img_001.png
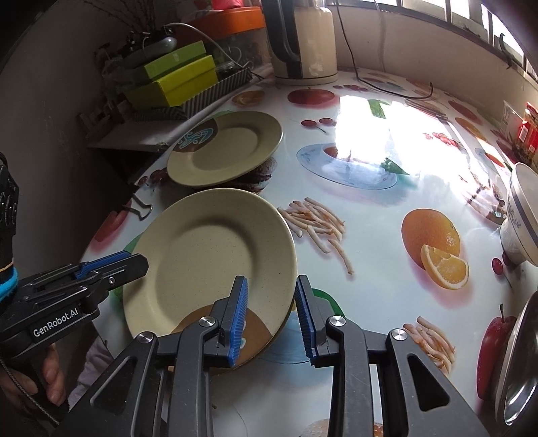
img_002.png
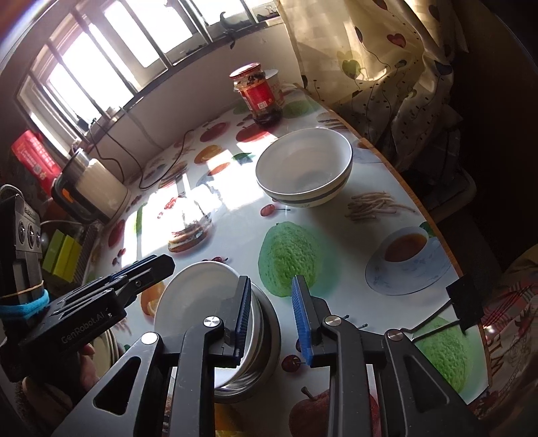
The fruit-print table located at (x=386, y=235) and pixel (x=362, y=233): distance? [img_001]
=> about 2 cm
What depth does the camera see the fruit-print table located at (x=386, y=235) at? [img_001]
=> about 15 cm
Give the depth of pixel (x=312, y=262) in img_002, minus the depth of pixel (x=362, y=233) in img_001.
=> 6 cm
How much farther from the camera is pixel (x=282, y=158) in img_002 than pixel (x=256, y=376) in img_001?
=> 14 cm
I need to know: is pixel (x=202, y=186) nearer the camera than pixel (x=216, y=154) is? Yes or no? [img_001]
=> yes
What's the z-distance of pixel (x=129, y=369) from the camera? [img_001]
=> about 5 cm
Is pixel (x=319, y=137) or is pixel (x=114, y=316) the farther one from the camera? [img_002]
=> pixel (x=319, y=137)
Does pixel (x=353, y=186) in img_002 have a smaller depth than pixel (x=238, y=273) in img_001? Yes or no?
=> no
